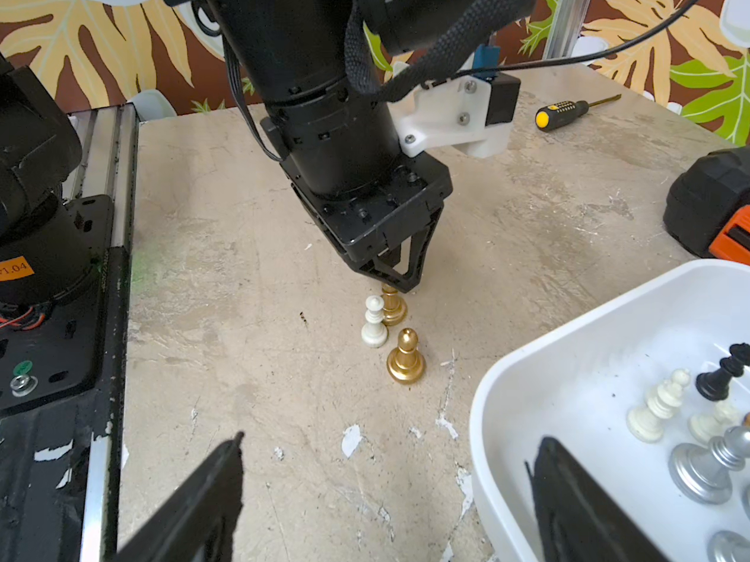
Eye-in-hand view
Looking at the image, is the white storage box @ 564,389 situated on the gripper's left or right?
right
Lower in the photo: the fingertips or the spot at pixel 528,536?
the spot at pixel 528,536
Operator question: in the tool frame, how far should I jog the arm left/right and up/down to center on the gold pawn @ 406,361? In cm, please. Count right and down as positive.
[1.2, 10.1]
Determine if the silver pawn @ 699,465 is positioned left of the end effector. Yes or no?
no
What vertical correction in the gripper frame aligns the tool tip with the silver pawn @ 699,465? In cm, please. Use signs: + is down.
11.7
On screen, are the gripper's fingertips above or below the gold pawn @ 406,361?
below
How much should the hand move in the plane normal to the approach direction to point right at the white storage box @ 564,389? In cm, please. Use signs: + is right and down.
[11.5, 11.4]
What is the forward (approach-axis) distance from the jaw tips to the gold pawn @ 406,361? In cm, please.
13.9
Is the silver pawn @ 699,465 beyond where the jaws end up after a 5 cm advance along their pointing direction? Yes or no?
yes
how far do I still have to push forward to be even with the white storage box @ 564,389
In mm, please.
130
